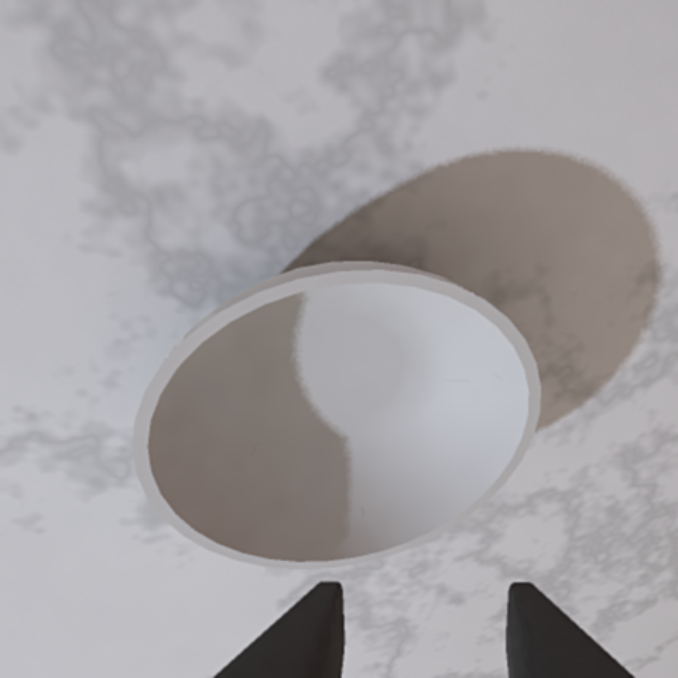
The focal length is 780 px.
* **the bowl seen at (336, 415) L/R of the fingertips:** Left
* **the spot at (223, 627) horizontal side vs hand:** Left
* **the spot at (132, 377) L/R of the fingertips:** Left
